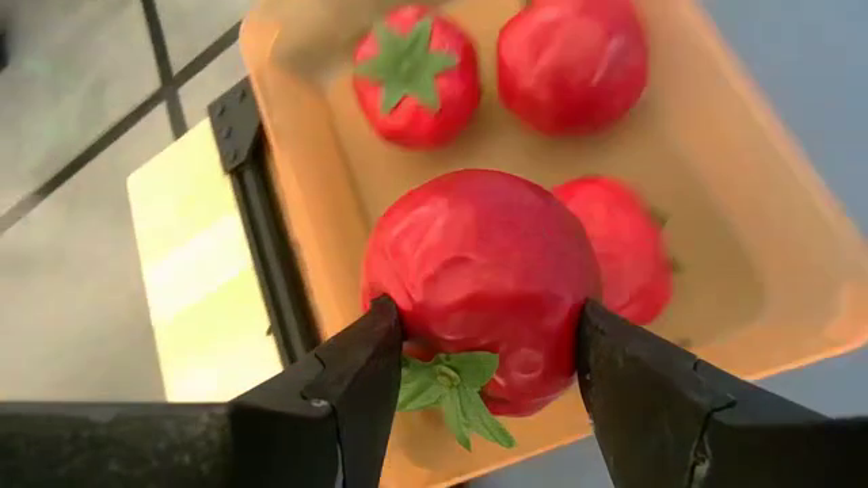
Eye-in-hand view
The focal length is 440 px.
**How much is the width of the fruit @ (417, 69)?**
Around 2.5 in across.

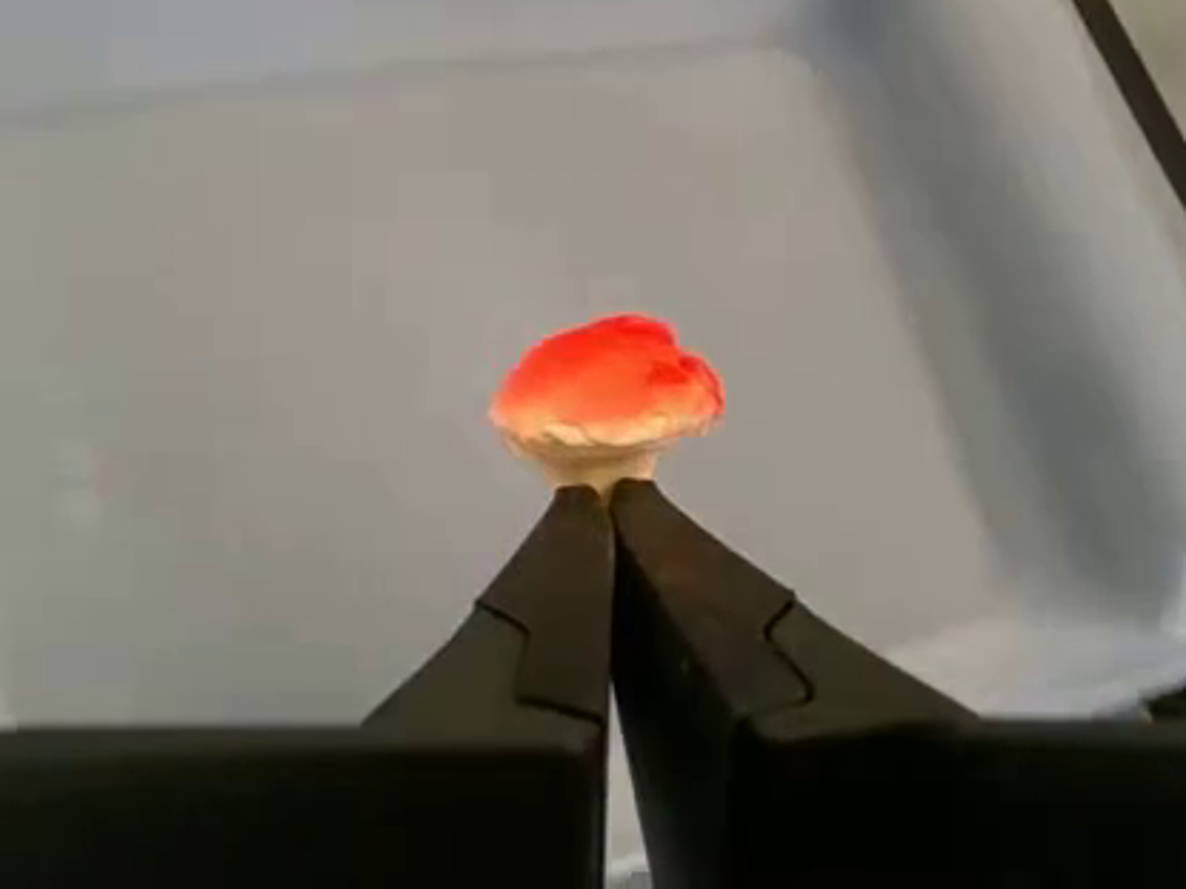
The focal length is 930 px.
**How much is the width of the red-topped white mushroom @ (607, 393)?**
Around 0.9 in across.

